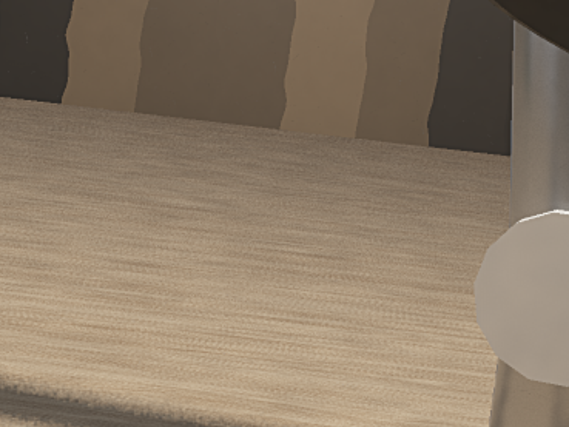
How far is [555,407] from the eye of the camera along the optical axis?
0.654 m

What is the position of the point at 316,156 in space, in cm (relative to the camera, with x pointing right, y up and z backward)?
(5.9, 10.4, -275.0)

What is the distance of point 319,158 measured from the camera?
2.725 m

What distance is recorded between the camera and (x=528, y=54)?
2.137 feet

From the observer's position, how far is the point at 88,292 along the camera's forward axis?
4.026 ft

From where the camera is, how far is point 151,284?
1.295 m

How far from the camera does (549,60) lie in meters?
0.643

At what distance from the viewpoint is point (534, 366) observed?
643mm

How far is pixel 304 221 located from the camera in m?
1.828

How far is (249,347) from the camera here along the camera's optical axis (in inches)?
43.05
